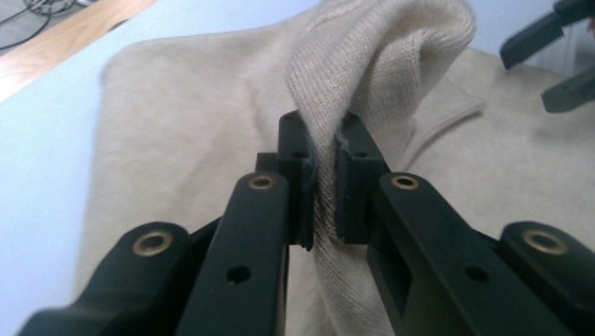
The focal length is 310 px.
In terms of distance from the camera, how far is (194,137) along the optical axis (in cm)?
21.9

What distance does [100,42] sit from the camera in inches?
11.31

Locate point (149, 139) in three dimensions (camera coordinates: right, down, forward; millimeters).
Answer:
(-104, -20, 218)

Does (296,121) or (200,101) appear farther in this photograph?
(200,101)

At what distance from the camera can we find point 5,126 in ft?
0.747

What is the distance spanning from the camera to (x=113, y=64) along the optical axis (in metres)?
0.263

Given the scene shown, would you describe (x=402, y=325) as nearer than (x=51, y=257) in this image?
Yes

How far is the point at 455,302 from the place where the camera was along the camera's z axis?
0.050 metres

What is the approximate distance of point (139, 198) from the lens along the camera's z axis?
0.633ft

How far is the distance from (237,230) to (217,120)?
17.6 centimetres

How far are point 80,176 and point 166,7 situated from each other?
0.209m

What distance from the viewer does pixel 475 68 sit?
10.44 inches

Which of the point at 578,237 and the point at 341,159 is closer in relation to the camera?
the point at 341,159

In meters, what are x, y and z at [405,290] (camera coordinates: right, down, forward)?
(0.026, 0.030, 0.076)

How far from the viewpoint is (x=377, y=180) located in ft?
0.293

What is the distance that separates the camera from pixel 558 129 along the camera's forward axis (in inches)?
8.78

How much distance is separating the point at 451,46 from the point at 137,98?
218mm

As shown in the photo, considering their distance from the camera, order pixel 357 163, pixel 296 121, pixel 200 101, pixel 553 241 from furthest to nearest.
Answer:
pixel 200 101 → pixel 296 121 → pixel 357 163 → pixel 553 241

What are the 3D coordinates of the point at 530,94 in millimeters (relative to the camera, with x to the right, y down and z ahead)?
(182, -57, 244)

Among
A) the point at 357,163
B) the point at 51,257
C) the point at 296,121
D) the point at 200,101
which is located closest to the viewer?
the point at 357,163

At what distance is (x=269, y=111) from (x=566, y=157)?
0.202 meters

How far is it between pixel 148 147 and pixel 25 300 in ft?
0.348

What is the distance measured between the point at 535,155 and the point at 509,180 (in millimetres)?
32
